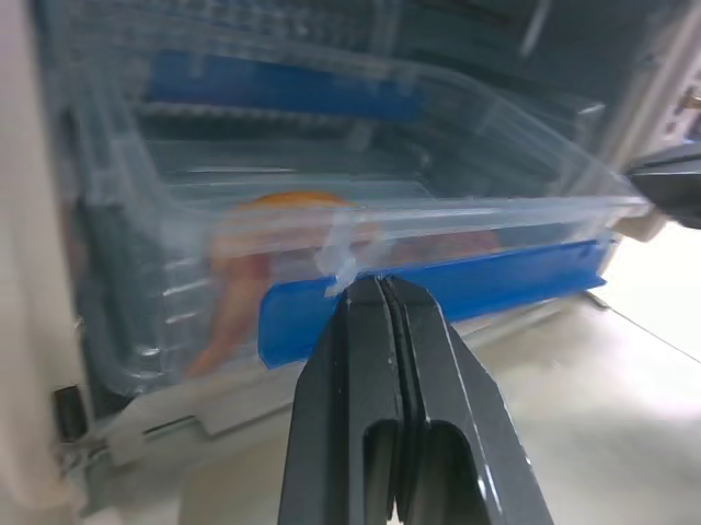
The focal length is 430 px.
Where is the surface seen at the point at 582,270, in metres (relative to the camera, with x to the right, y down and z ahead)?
(0.101, 0.003, 0.186)

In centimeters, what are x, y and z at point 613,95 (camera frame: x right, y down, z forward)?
(14.4, -9.2, 23.3)

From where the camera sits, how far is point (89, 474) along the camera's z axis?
129mm

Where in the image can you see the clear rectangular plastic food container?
(362,219)

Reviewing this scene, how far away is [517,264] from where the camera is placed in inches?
6.07

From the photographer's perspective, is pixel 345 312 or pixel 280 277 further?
pixel 280 277

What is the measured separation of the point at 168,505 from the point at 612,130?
268 millimetres

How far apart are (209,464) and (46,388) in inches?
2.14

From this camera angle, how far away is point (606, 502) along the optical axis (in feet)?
0.54

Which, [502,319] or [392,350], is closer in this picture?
[392,350]

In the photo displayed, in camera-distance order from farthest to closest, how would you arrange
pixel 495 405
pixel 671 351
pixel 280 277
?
pixel 671 351 > pixel 280 277 > pixel 495 405

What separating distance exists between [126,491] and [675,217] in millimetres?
264

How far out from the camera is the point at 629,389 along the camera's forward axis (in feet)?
0.74

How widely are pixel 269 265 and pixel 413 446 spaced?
0.06 m

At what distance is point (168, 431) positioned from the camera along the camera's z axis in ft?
0.48

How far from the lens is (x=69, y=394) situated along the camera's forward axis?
12.5 centimetres

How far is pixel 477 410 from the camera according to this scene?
0.202 ft

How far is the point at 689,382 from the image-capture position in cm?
24.2
